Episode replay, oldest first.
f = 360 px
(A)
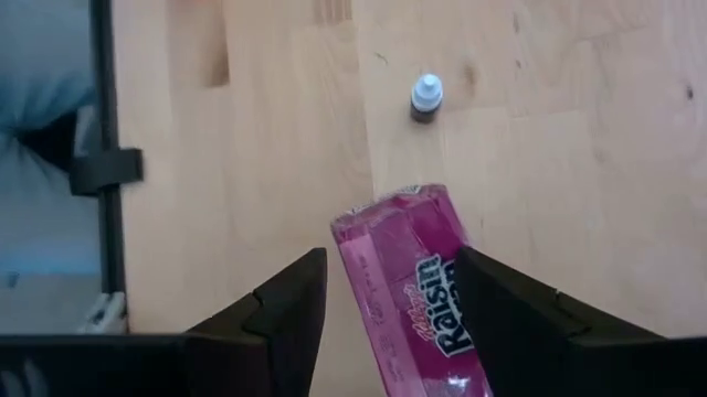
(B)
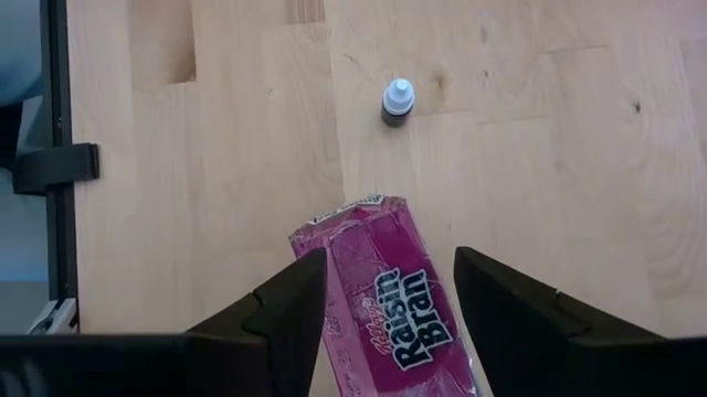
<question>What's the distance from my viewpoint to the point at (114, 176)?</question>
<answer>241 millimeters</answer>
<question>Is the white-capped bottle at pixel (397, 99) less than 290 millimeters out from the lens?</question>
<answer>yes</answer>
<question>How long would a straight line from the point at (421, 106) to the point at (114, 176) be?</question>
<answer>214 millimeters</answer>
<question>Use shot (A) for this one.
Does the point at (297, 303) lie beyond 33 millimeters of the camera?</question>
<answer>yes</answer>
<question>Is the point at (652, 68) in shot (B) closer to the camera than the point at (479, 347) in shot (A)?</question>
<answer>no</answer>
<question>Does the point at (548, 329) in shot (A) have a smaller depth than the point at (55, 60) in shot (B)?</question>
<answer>yes</answer>
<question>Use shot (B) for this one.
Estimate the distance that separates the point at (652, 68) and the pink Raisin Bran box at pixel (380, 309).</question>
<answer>265 millimeters</answer>
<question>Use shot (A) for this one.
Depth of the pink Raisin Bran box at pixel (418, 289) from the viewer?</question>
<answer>114 millimeters</answer>
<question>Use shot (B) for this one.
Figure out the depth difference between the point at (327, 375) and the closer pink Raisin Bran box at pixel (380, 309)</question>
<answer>113 millimeters</answer>
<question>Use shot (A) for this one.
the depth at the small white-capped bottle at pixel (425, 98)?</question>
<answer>201 millimeters</answer>
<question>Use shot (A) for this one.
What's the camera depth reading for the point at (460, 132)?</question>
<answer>234 millimeters</answer>
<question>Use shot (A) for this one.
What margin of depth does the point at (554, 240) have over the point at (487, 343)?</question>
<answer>136 millimeters</answer>
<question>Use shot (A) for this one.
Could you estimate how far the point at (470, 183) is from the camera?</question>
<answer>231 millimeters</answer>
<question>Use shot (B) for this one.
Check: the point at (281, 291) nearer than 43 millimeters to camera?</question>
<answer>no</answer>
